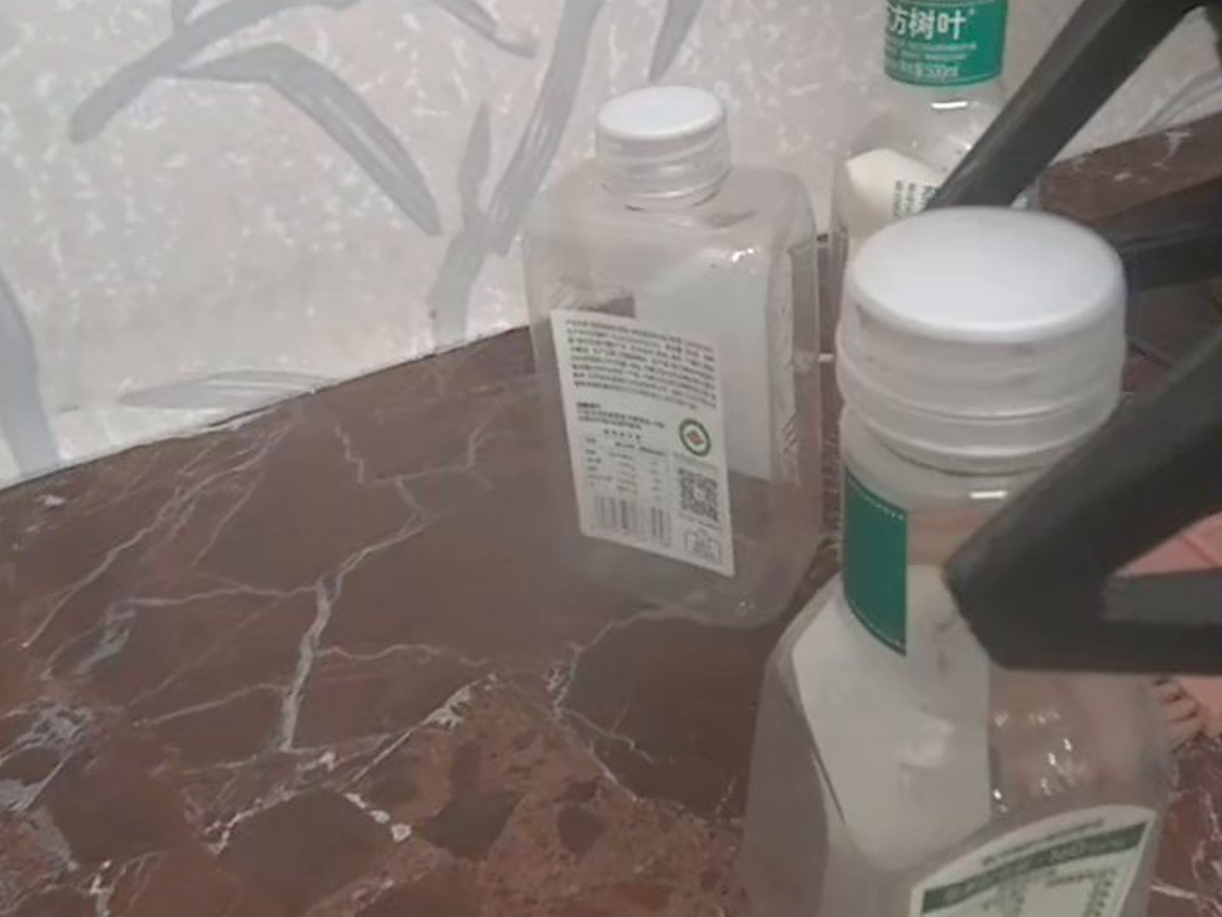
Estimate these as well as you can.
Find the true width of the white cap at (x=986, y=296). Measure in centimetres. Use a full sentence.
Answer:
The white cap at (x=986, y=296) is roughly 3.9 cm across.
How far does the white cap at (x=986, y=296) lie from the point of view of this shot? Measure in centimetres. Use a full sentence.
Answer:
The distance between the lens and the white cap at (x=986, y=296) is 16.8 cm.
